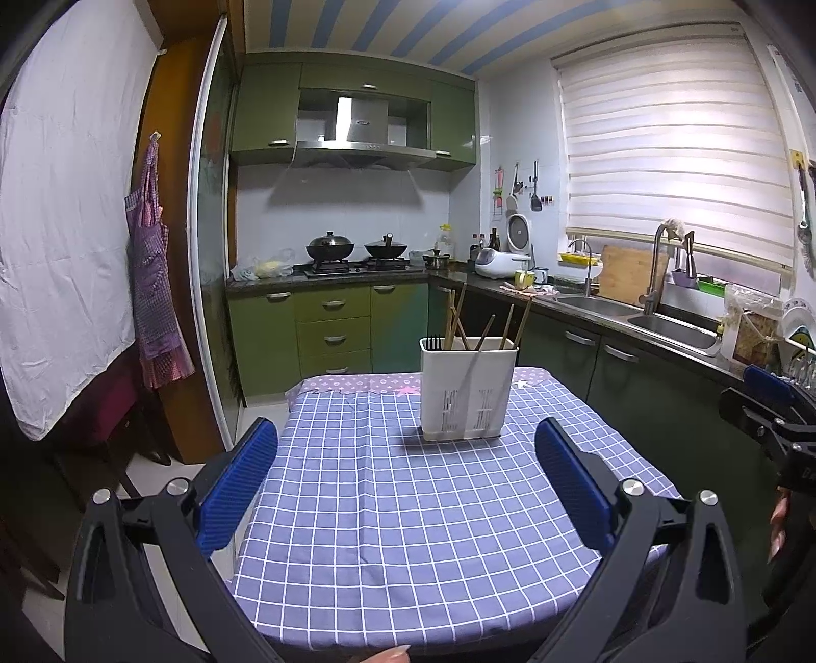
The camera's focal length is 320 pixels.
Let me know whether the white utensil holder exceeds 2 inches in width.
yep

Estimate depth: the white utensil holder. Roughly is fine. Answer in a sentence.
Relative to the camera, the white utensil holder sits at a depth of 18 inches.

